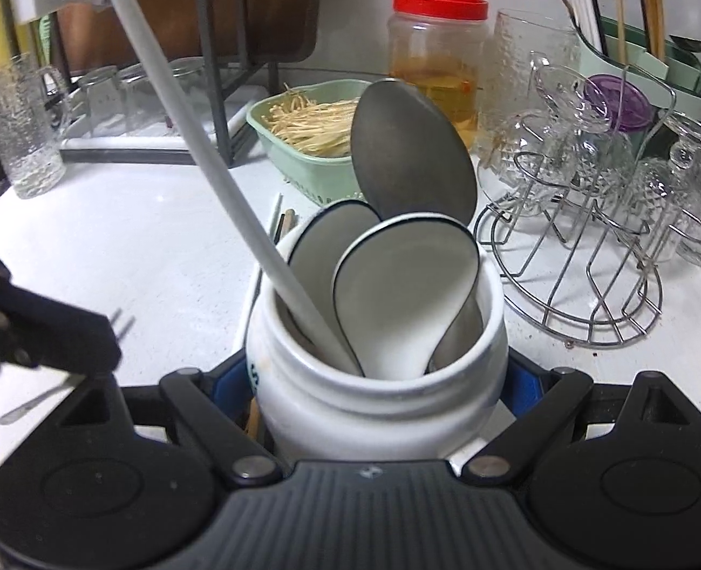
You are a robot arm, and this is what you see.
more remote of the point at (74,250) and the point at (239,74) - the point at (239,74)
farther-by the point at (140,308) vs the point at (131,484) - 8 inches
camera-to-point at (541,63) distance - 11 inches
measured depth of the point at (513,102) - 12 inches
